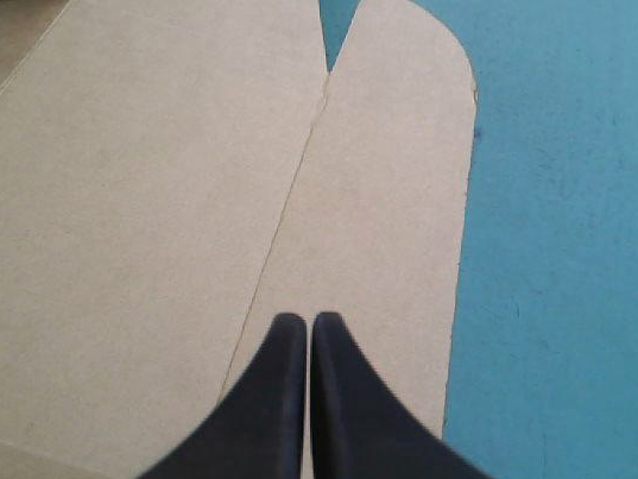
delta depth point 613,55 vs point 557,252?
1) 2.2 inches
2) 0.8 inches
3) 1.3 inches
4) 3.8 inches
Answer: 4
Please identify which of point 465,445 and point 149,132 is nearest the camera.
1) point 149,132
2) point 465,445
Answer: 2
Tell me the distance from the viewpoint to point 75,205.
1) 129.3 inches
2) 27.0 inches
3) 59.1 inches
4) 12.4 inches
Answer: 4
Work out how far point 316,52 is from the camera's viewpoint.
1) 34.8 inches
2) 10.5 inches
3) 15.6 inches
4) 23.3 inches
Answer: 3
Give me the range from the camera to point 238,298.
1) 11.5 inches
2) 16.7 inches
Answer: 1
